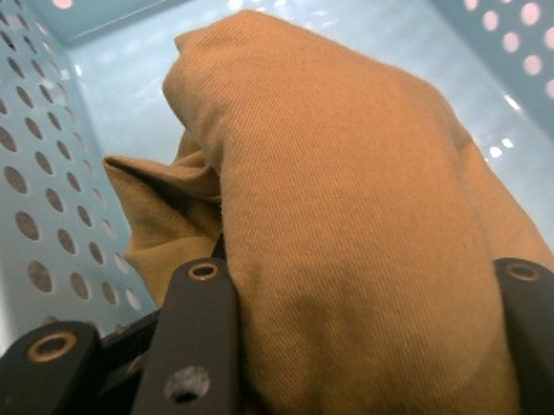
### Order the surface at (352, 287) and the surface at (168, 116) by distance to the camera: which is closest?
the surface at (352, 287)

### What's the distance to the tape at (155, 174) from the camera position?
No tape in view, so I can't say.

### What distance is the surface at (435, 23) from the camera at?
0.202 m

### Which one's nearer, the surface at (94, 197) or the cloth at (350, 199)?
the cloth at (350, 199)

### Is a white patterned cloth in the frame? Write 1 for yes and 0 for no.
0

